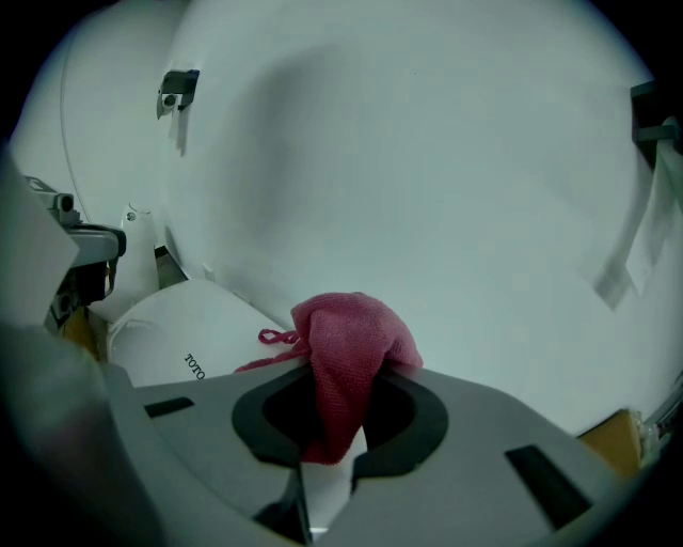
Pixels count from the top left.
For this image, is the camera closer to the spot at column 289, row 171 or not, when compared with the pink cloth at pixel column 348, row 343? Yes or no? No.
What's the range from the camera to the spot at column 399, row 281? It's 8.4 inches away.
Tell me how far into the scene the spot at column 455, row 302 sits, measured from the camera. About 7.4 inches from the camera.
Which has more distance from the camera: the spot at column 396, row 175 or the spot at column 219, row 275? Looks like the spot at column 219, row 275.
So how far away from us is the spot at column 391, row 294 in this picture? About 9.0 inches.
